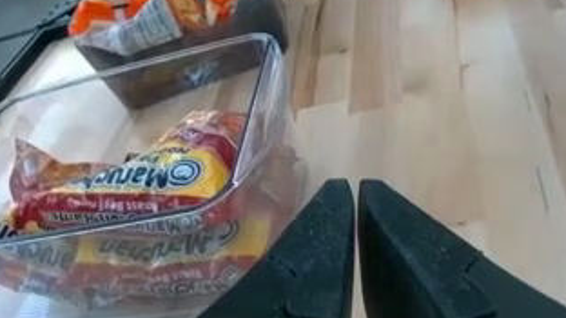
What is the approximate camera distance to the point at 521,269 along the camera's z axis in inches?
11.97

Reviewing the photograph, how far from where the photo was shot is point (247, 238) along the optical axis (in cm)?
33.2

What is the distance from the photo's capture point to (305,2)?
61.6 centimetres

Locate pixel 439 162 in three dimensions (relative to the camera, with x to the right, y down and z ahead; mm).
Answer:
(102, 2, 380)

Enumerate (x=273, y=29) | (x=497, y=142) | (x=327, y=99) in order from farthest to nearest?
(x=273, y=29) > (x=327, y=99) > (x=497, y=142)

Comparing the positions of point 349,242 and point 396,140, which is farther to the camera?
point 396,140

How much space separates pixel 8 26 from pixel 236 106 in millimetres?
3778

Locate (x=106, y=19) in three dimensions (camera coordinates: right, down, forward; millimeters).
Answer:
(-158, -125, 518)

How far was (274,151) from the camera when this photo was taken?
0.310m

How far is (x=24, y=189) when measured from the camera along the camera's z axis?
1.324 feet

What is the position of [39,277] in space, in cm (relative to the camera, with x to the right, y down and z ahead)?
(-14.7, 7.0, 36.7)

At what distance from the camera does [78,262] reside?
345mm

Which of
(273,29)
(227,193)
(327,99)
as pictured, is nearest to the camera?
(227,193)

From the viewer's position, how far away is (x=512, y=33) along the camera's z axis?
1.481 ft

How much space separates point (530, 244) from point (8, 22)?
409.7 centimetres

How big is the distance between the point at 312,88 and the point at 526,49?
17.2cm

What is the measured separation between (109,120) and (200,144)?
259mm

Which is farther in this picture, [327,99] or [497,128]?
[327,99]

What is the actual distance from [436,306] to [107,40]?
1.650 ft

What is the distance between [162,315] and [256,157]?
5.29 inches

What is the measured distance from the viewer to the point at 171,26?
515 millimetres

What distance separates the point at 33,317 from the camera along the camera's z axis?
16.20 inches

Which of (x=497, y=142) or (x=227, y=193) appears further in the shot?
(x=497, y=142)
